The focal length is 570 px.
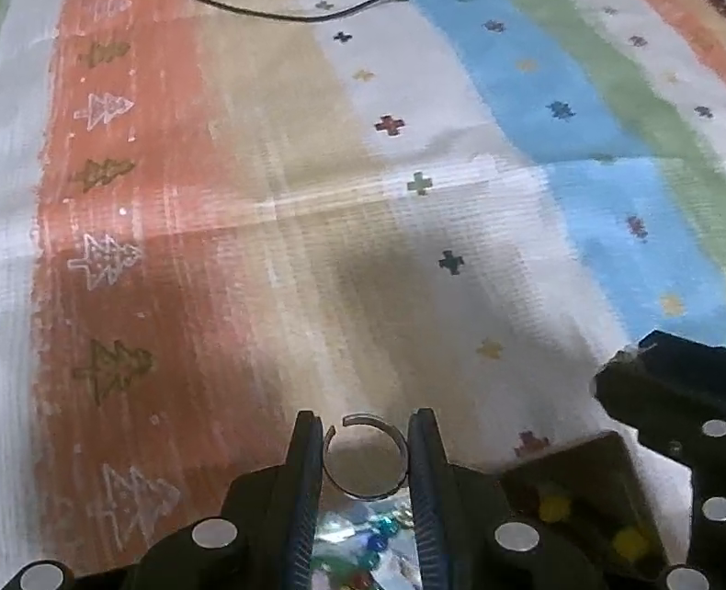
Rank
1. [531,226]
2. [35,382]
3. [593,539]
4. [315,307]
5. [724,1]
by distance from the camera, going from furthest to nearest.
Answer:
[724,1] → [531,226] → [315,307] → [35,382] → [593,539]

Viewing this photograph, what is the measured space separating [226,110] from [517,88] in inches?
8.92

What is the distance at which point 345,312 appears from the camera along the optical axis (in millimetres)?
298

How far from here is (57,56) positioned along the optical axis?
37.5 centimetres

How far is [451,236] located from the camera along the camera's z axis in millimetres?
330

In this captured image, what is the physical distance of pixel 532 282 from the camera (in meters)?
0.320

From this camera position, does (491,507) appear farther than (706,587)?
Yes

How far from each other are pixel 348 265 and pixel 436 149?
112 mm

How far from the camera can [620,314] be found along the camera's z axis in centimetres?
31.7

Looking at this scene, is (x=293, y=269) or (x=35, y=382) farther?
(x=293, y=269)

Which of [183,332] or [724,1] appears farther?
[724,1]

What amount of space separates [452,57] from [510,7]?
0.440 feet

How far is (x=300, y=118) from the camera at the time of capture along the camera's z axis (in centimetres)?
36.9

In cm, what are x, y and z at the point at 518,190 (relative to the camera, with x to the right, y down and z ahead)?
(10.2, -6.8, 35.5)

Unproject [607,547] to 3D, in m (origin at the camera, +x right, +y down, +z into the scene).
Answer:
(0.102, 0.105, 0.203)

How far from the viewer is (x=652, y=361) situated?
0.158m

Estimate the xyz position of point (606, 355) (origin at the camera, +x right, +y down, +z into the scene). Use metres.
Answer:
(0.138, 0.034, 0.300)

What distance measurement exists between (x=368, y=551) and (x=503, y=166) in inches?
10.14

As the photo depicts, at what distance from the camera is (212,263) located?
0.301 meters

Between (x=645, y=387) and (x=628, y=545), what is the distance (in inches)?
3.70

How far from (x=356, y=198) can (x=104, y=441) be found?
19.8cm

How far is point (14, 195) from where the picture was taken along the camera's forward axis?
0.984 feet

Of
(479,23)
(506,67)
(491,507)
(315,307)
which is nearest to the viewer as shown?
(491,507)
